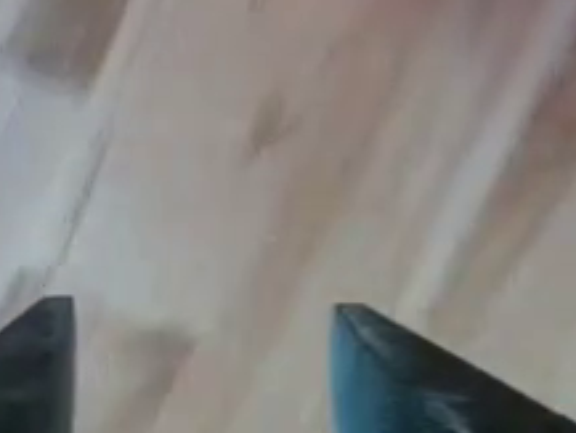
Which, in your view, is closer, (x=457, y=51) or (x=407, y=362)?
(x=407, y=362)

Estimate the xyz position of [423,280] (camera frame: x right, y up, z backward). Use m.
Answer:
(0.029, -0.014, -0.201)

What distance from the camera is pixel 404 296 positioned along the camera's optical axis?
20.1cm

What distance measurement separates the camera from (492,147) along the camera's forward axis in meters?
0.196

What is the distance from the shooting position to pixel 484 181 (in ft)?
0.650

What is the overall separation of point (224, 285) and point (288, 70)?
1.92 inches

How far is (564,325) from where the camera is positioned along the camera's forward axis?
0.210m

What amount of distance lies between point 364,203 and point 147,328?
5.5 centimetres

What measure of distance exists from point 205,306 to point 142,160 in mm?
36

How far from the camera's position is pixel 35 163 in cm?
17.7

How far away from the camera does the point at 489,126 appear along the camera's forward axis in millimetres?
195

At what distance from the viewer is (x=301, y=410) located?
20.2 centimetres

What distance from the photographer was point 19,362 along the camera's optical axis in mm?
83

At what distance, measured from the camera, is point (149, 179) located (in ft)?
0.600

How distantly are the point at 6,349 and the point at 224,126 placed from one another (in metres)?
0.104

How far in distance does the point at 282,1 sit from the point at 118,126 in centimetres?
4.3

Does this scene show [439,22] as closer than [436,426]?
No

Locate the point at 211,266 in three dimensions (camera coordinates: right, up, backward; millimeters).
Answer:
(-17, -11, -190)

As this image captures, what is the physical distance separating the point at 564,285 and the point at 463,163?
38 millimetres

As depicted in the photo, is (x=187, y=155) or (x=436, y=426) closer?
(x=436, y=426)

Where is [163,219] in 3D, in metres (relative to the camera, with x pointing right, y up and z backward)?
(-0.027, -0.001, -0.185)
